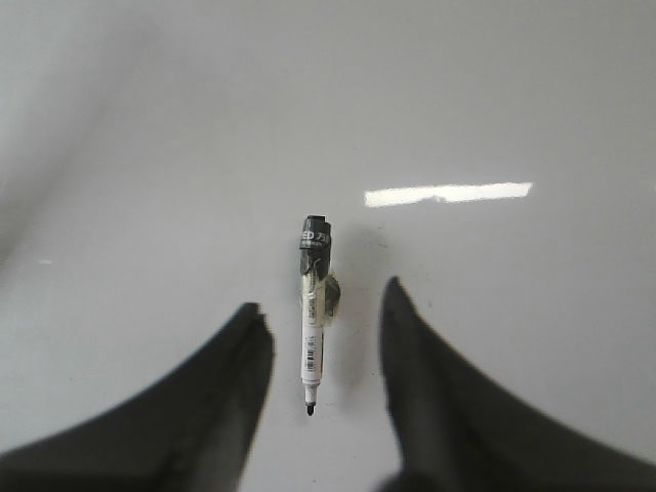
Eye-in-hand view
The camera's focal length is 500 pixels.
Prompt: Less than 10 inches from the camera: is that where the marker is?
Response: nope

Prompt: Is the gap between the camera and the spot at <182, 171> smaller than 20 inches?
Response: yep

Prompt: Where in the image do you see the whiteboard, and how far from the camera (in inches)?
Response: <492, 92>, 14 inches

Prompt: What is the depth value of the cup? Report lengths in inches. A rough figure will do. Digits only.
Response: not in view

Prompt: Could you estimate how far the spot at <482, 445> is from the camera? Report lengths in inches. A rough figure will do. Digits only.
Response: 3

